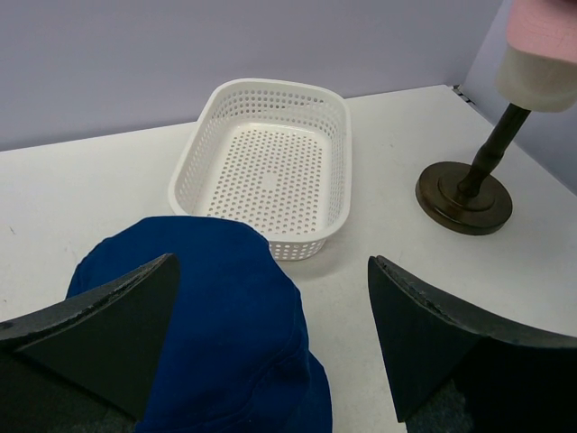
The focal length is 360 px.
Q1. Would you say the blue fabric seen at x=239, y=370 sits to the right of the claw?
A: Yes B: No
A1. B

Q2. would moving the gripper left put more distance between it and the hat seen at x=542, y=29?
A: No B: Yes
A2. B

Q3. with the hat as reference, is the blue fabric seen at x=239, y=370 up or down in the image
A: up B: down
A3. B

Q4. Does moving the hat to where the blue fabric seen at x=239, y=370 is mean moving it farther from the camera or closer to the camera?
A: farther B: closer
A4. B

